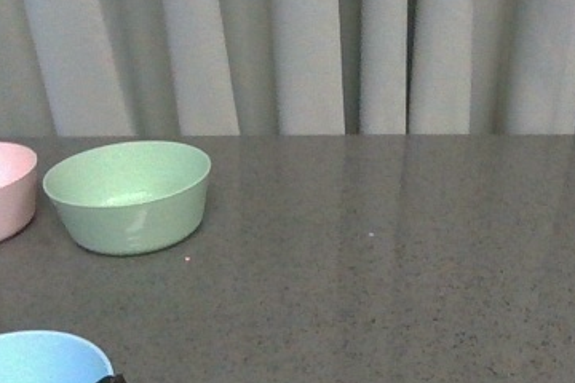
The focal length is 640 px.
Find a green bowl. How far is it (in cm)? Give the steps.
Position in the image: (131, 217)
Edge pixels: (55, 205), (204, 190)
Size in the image = √((204 − 55)² + (205 − 190)²) = 150 px
True size ≈ 9.9 cm
Distance from the camera = focal length × true size / size in the image = 640 × 9.9 / 150 = 42.2 cm
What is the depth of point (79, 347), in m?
0.236
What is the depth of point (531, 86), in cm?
63.6
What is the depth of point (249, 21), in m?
0.625
